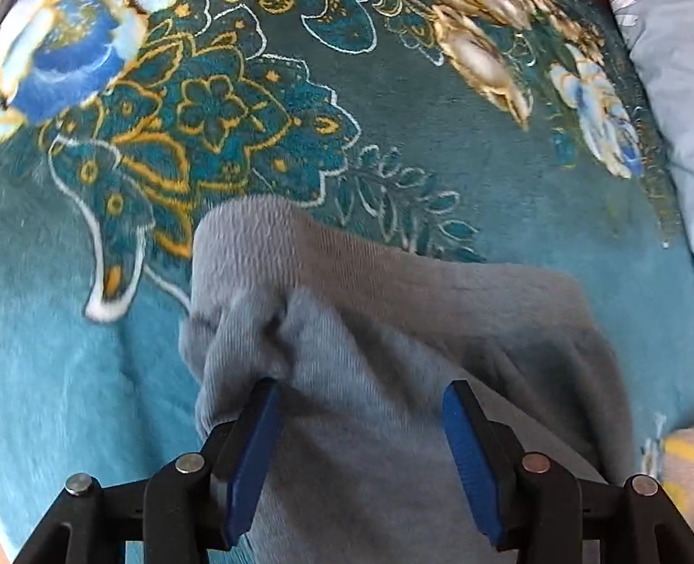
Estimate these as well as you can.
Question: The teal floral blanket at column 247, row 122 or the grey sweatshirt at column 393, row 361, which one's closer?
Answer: grey sweatshirt

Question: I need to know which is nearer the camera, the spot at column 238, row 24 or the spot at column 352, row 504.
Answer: spot at column 352, row 504

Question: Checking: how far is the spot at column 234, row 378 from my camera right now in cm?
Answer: 11.5

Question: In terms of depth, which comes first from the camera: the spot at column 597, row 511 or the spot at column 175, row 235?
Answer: spot at column 597, row 511

